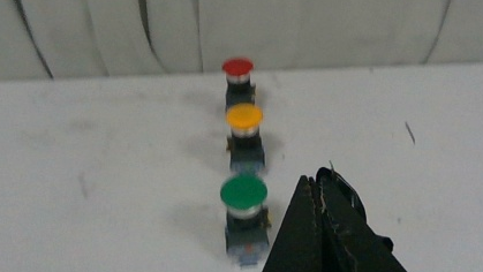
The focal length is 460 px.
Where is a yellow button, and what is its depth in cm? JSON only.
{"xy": [243, 115], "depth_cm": 45.7}
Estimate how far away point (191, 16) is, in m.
0.62
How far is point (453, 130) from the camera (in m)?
0.54
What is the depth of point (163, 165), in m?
0.51
